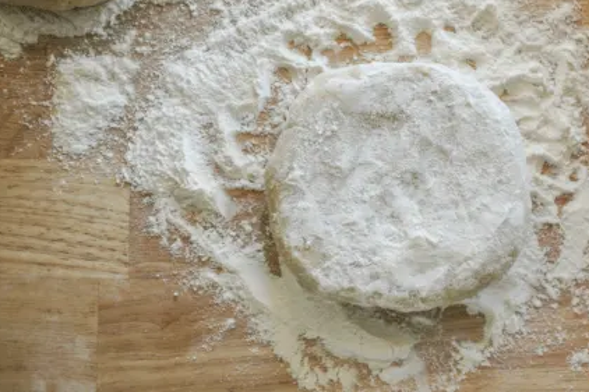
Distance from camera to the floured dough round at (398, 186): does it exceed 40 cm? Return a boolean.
true

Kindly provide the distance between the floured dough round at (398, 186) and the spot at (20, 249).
approximately 20.5 cm

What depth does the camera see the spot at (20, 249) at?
approximately 68.1 cm

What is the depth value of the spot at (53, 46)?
approximately 70.8 cm

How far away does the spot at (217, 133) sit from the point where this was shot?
approximately 69.9 cm

